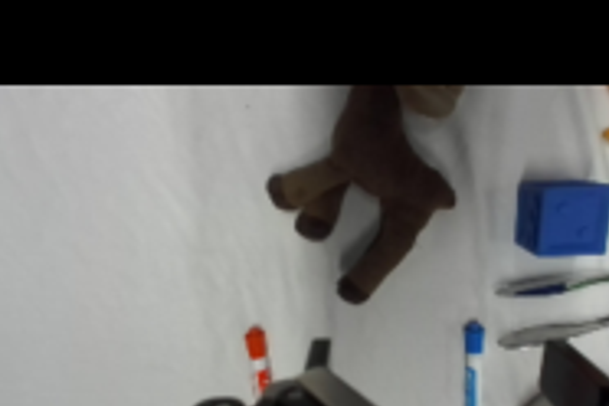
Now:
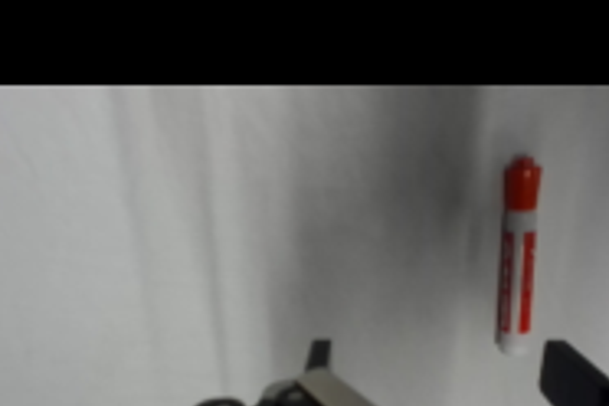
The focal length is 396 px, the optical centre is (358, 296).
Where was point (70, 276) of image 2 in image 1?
out of view
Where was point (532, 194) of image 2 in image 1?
[259, 349]
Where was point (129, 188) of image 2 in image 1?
[18, 343]
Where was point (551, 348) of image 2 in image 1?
on the gripper
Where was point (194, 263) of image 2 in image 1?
[63, 386]
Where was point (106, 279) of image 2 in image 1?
[5, 397]
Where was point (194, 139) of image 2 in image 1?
[58, 317]
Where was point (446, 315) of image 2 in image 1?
out of view
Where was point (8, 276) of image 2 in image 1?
out of view
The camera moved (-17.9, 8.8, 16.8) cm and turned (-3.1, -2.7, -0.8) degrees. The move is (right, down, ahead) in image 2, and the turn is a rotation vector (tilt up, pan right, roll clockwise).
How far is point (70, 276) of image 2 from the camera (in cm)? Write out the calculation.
Same point in image 1: out of view, so can't triangulate
Estimated depth ≈ 26.5 cm
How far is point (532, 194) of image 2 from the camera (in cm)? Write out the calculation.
Same point in image 1: (259, 349)
Lens distortion: small
Corrected for the turn = (259, 349) rotated by (3.1, 2.7, 0.8) degrees = (279, 326)
Parallax in x = 279 - 532 = -253 px
Pixels from centre = 279 - 358 = -79 px
Depth = (focal length × move right - pixels from centre × move ahead) / parallax = (396 × (-17.9) - (-79) × 16.8) / (-253) = (-7088.4 - (-1327.2)) / (-253) = -5761.2 / (-253) = 22.8 cm
